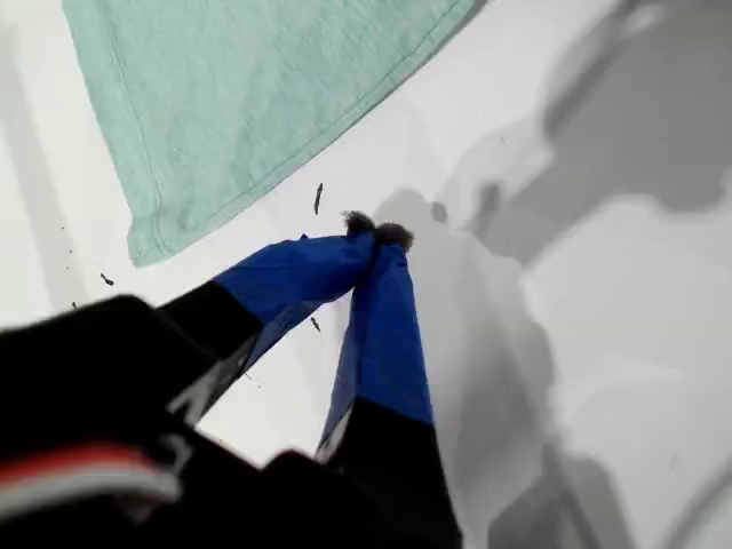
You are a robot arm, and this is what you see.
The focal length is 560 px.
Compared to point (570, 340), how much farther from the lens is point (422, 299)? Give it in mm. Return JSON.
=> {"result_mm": 25}
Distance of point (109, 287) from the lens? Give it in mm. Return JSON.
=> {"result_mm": 288}
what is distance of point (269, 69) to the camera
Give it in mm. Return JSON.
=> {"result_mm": 211}
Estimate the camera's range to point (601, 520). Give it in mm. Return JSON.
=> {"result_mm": 165}
